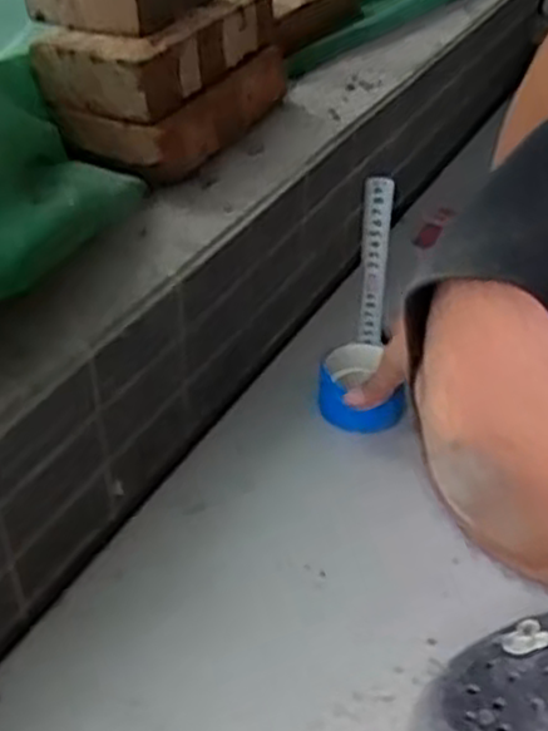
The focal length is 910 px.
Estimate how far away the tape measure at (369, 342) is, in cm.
75.9
